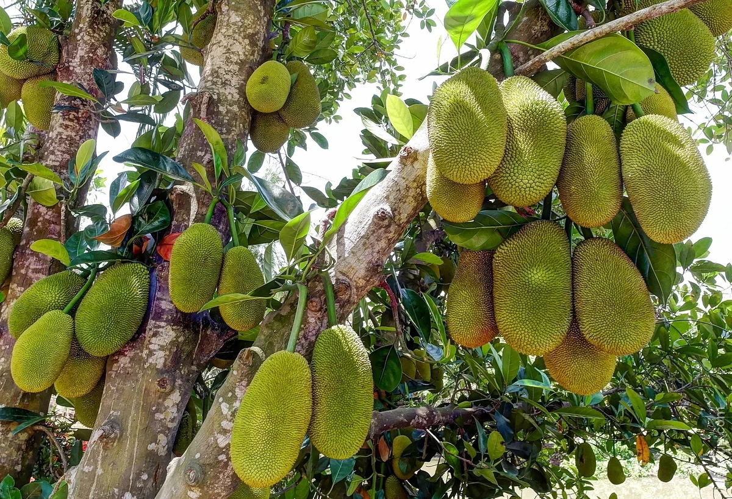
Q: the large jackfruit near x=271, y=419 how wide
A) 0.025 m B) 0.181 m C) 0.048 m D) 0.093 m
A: B
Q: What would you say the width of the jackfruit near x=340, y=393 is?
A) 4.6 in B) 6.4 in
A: B
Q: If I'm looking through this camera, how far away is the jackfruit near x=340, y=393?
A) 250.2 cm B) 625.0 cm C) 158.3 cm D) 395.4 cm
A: C
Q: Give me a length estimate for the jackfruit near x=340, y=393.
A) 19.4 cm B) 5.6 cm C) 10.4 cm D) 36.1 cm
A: D
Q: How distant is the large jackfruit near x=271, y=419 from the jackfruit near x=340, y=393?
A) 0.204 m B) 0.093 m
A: A
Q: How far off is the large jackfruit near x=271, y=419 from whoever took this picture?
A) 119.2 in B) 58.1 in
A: B
